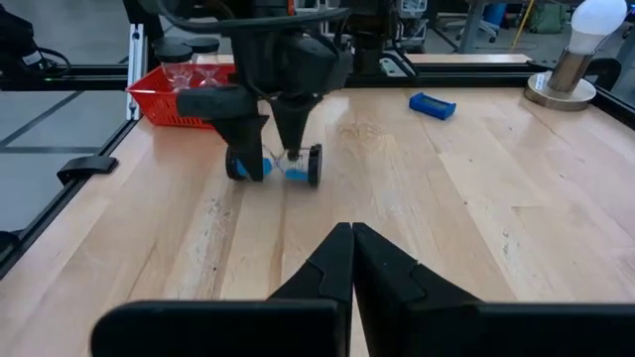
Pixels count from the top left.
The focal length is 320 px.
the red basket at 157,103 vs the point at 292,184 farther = The red basket at 157,103
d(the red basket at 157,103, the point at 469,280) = 17 in
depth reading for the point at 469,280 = 10 in
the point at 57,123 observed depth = 87 in
